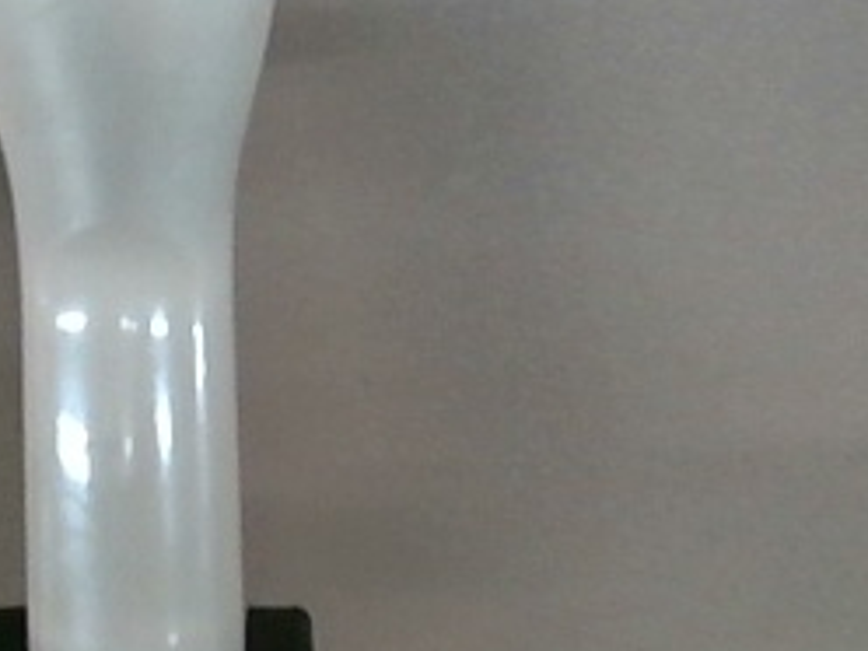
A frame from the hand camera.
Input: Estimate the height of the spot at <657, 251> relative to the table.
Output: It's 0.0 cm up.
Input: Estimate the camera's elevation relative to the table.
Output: The camera is at 18.9 cm.
